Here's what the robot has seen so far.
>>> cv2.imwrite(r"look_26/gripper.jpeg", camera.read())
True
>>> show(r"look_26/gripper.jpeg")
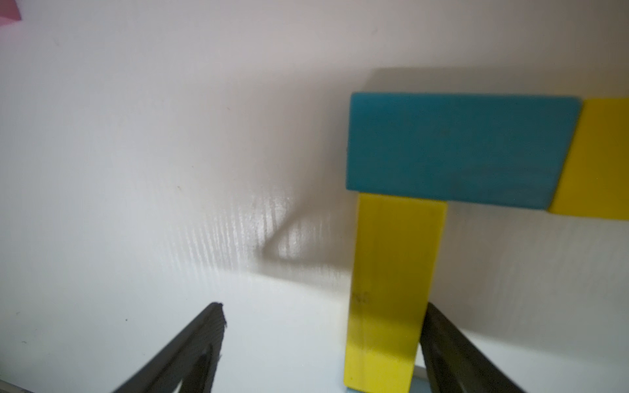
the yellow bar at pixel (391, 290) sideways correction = 2.9 cm to the right
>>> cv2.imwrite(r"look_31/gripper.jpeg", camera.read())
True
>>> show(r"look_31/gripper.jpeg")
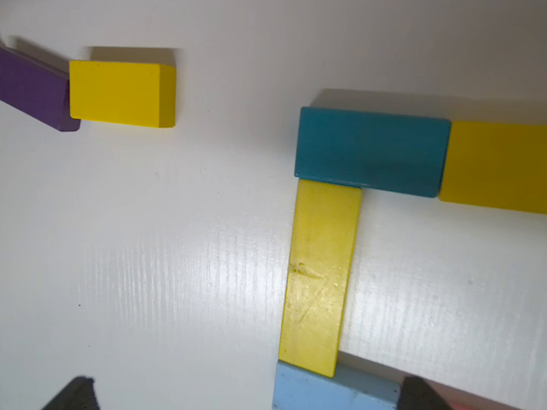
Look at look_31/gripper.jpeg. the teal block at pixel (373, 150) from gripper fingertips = 10.4 cm
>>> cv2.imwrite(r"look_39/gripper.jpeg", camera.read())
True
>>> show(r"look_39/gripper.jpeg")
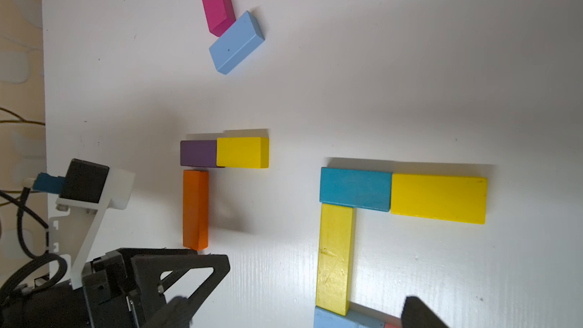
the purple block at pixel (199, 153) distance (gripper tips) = 22.9 cm
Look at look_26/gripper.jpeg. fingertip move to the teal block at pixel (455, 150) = 4.2 cm to the right, 6.9 cm up and 0.4 cm forward
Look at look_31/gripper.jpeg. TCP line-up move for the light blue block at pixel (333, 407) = 4.5 cm to the right and 7.5 cm down
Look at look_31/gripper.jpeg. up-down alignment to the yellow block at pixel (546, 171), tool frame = 4.0 cm up
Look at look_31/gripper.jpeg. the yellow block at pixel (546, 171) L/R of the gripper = right
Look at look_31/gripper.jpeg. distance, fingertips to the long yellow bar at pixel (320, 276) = 8.5 cm
